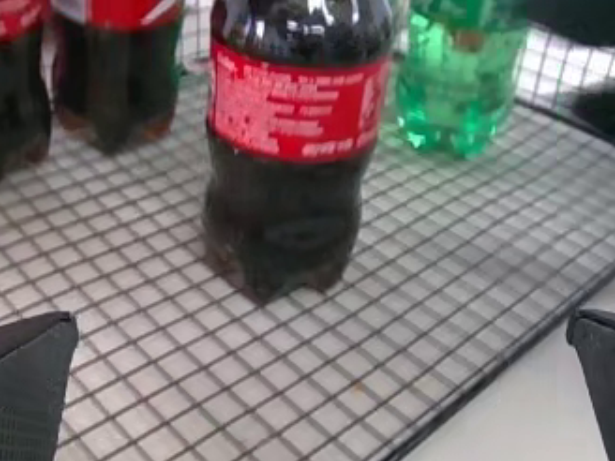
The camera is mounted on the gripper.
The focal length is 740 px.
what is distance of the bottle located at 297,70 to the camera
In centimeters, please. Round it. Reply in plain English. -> The camera sees the bottle located at 297,70 at a depth of 23 centimeters.
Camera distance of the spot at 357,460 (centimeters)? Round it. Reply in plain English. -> From where the picture was taken, the spot at 357,460 is about 23 centimeters away.
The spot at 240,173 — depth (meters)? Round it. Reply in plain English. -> The camera sees the spot at 240,173 at a depth of 0.26 meters.
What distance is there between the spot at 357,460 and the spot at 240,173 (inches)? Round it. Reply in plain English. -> The actual distance between the spot at 357,460 and the spot at 240,173 is close to 4 inches.
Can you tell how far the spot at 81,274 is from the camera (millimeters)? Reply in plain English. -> The range from the camera to the spot at 81,274 is 286 millimeters.
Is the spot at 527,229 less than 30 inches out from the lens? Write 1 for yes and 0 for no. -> 1
